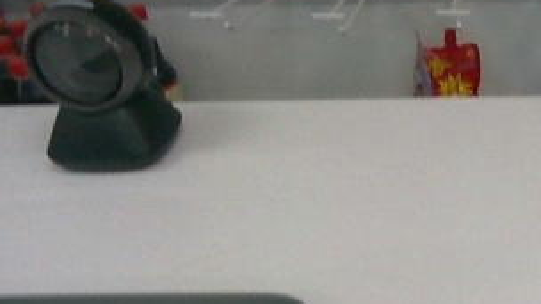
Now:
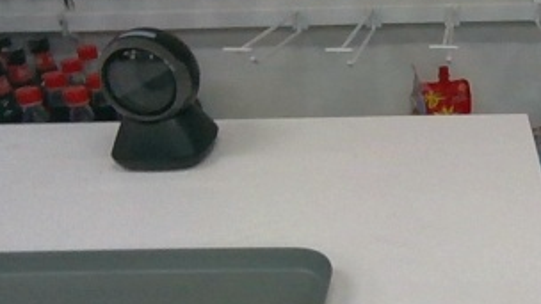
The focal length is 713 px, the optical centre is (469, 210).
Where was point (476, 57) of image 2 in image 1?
[486, 18]
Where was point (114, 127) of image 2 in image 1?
[52, 114]
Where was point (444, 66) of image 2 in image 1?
[451, 30]
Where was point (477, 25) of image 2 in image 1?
out of view
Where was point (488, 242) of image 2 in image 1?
[516, 277]
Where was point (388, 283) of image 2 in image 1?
out of view
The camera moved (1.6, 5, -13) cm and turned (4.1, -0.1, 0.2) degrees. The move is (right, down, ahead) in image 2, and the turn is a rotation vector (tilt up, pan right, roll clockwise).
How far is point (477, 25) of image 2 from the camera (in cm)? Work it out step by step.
Same point in image 1: out of view, so can't triangulate
Depth by eye ≈ 121.7 cm
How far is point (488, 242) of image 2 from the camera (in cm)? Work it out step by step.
Same point in image 1: (516, 277)
Lens distortion: small
Without the rotation = (516, 277) rotated by (-4.1, 0.1, -0.2) degrees = (518, 329)
Disparity in y = 329 - 242 = 87 px
Pixels from centre = 329 - 210 = 119 px
Depth = (focal length × move down - pixels from centre × move ahead) / disparity = (713 × 5 - 119 × (-13)) / 87 = (3565 - (-1547)) / 87 = 5112 / 87 = 58.8 cm
